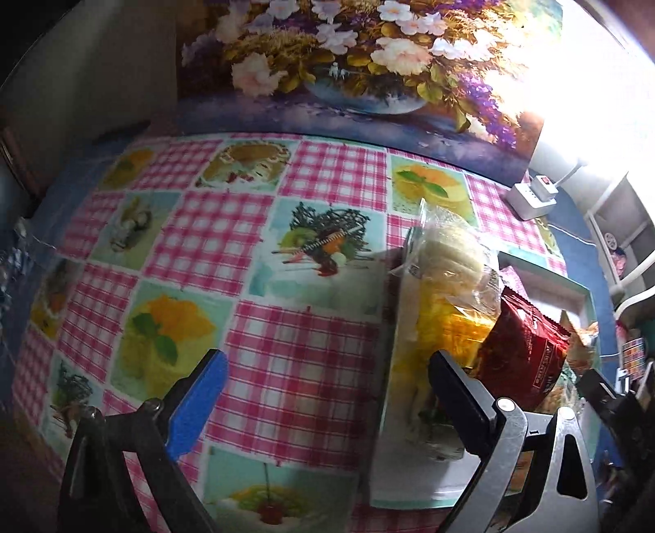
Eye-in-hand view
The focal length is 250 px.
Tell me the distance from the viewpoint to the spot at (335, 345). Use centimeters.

20 centimeters or so.

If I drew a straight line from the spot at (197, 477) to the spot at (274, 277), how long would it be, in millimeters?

It comes to 192 millimeters.

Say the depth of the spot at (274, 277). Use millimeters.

Estimated at 222 millimeters.

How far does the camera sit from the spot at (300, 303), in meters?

It's 0.21 meters away.

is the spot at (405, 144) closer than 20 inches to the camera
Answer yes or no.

Yes

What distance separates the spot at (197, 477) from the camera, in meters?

Its depth is about 0.14 meters.

